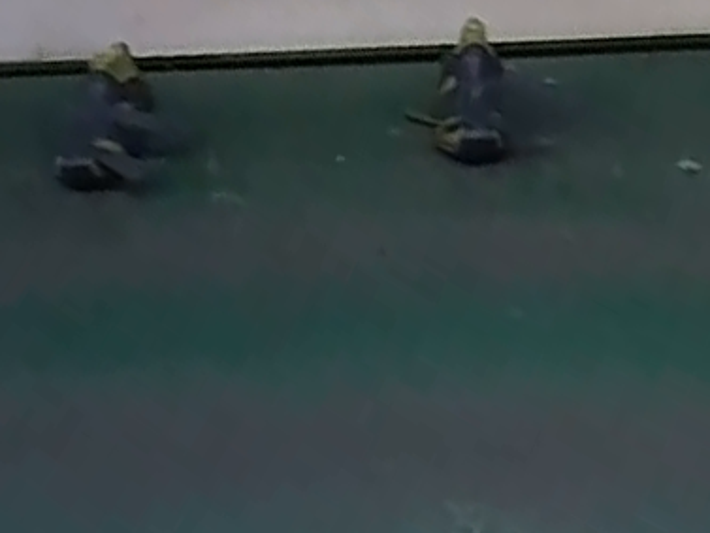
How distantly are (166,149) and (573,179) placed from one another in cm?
35.2

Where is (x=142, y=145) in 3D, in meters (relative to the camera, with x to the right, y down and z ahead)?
(-0.182, -0.103, 1.015)

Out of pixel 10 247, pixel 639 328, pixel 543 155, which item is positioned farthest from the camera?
pixel 10 247

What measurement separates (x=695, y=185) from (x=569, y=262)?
0.131 meters

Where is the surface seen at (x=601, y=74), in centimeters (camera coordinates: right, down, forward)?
(23.2, -18.1, 108.3)

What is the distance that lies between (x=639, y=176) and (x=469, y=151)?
145 mm

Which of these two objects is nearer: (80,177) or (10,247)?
(80,177)

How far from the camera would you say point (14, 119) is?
1175mm

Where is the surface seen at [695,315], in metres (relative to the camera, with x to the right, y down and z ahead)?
(0.262, 0.037, 0.875)

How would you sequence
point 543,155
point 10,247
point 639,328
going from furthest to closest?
point 10,247, point 543,155, point 639,328

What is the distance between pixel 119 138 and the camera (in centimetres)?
100.9

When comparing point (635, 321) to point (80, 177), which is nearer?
point (635, 321)

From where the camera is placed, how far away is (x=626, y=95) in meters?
1.051

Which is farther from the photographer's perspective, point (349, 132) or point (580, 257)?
point (349, 132)

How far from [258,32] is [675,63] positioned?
42.1 centimetres

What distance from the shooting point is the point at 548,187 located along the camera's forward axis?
0.966 meters

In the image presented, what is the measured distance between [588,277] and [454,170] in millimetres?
156

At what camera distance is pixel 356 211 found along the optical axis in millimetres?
978

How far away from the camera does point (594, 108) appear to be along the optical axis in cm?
103.0

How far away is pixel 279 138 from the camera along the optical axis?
3.368 ft

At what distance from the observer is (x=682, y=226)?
36.26 inches

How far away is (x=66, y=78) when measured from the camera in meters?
1.060

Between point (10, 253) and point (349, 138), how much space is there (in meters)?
0.409
